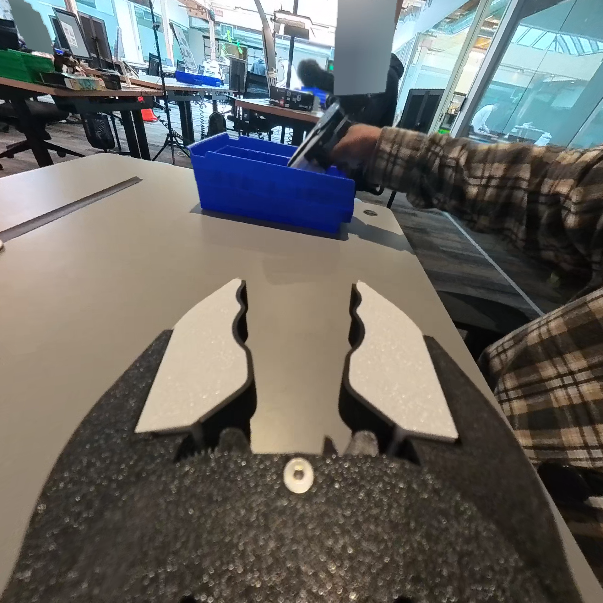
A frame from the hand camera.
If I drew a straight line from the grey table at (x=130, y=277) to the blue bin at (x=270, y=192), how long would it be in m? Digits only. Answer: 0.26
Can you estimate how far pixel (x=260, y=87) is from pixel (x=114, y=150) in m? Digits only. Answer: 2.12
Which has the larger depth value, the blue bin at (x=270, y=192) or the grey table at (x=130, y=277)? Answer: blue bin
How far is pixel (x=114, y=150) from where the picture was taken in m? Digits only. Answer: 2.95
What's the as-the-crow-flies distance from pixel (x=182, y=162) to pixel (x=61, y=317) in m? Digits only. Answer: 3.59
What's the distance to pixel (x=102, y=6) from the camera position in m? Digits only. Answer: 4.67
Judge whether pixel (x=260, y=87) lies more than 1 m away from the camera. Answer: yes
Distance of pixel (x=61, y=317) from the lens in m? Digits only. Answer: 0.24
